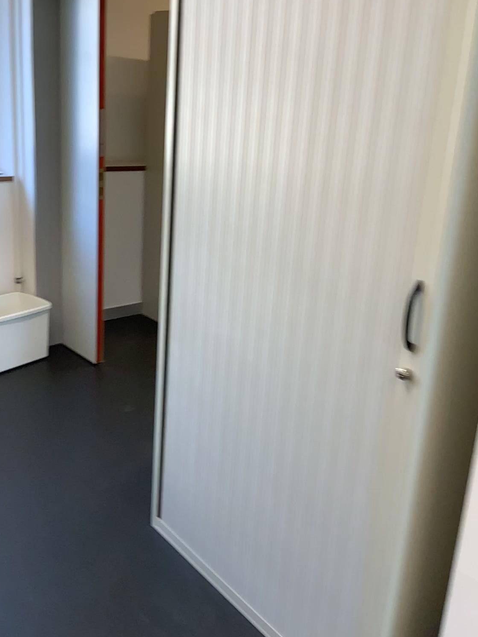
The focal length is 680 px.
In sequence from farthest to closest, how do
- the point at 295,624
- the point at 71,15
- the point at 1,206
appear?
1. the point at 1,206
2. the point at 71,15
3. the point at 295,624

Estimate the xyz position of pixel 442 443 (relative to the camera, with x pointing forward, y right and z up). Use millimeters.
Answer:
(1579, 462, -282)

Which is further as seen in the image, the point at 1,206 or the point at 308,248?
the point at 1,206

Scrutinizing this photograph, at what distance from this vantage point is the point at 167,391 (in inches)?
88.2

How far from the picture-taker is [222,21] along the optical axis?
175cm

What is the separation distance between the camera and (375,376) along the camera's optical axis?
1533 mm

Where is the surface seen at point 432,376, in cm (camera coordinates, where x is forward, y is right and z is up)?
(146, 41, -12)

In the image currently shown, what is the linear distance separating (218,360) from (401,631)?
0.83 meters

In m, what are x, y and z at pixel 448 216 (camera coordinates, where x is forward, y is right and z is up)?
(1.34, 0.41, 0.20)

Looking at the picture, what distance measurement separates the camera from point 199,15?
5.98 ft

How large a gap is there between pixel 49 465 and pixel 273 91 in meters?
1.81

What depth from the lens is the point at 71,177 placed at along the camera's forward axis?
11.7 feet

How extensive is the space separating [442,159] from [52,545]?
70.1 inches

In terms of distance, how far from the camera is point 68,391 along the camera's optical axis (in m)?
3.40

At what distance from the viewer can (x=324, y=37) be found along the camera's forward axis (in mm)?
1481

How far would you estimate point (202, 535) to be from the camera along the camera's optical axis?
220 centimetres

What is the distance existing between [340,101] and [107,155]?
10.2ft

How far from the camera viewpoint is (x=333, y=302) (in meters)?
1.59

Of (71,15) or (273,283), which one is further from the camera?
(71,15)

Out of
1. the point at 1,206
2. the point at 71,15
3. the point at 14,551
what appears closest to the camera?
the point at 14,551

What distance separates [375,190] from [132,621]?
142cm

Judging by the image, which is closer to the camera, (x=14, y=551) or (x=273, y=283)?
(x=273, y=283)

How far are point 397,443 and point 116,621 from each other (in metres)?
1.06
